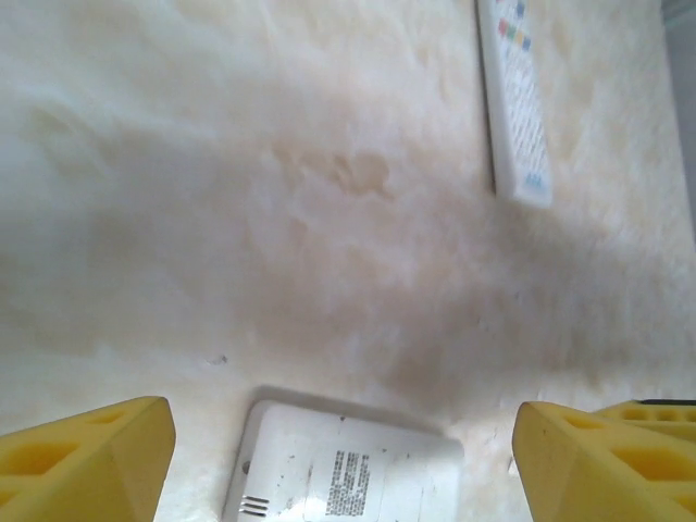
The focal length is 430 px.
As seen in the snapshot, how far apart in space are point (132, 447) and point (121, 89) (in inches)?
5.87

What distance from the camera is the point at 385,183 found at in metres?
0.250

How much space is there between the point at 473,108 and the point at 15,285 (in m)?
0.297

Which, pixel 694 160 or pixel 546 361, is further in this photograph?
pixel 694 160

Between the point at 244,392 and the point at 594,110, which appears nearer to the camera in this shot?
the point at 244,392

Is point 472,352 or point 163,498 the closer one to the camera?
point 163,498

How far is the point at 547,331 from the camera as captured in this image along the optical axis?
33.0 centimetres

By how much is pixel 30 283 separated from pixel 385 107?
0.203 meters

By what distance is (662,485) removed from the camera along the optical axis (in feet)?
0.195

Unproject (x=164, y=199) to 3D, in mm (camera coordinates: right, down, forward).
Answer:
(-72, -27, 175)

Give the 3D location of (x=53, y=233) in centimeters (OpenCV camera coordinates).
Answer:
(-10.2, -1.1, 15.0)

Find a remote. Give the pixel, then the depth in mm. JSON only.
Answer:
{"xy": [513, 98], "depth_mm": 312}

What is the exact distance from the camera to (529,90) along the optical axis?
0.325 m

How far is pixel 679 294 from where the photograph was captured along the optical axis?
0.516 m

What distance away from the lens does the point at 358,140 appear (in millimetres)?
243

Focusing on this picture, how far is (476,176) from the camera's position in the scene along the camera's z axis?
0.305 metres

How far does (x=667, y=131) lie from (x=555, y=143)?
1.089ft

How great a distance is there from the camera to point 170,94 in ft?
0.599
